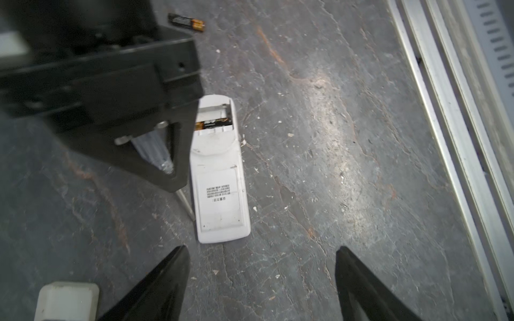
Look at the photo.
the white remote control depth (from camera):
18.7 centimetres
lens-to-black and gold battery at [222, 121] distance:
19.8 centimetres
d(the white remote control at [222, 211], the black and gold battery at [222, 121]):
8.9 centimetres
